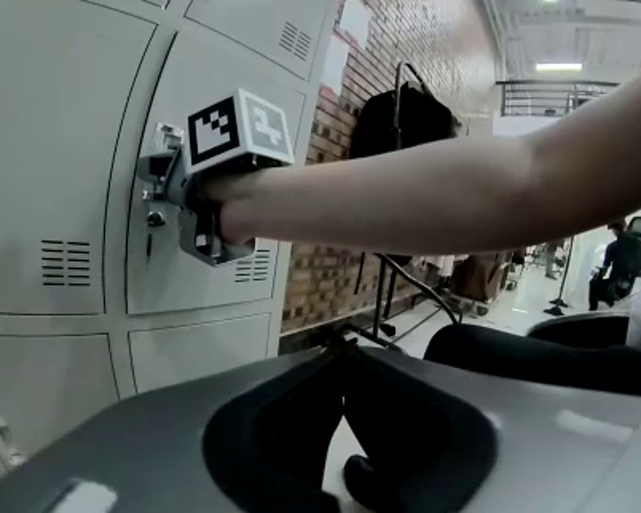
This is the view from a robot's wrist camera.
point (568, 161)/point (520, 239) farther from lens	Point (520, 239).
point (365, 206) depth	15 centimetres.
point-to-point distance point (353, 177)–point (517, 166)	11 centimetres.
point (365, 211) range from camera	15 centimetres.
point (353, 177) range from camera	16 centimetres.
